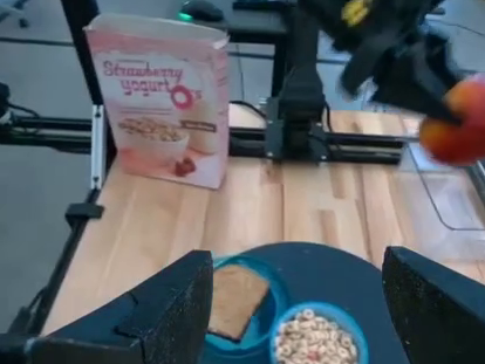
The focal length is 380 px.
Q1. To push the small light-blue bowl @ <325, 310> off the farther of the photo's left and right edges, which side of it do I poke, left or right?
A1. Right

Q2. Suppose a robot must pull the pink cereal box @ <161, 56>, not push it, so it ends up further off-centre in the image. Which side of the pink cereal box @ <161, 56> should the gripper hold, right or left?
A2. Left

Q3. If the photo were rotated 180 degrees, which side would the pink cereal box @ <161, 56> end up on, left or right?
A3. Right

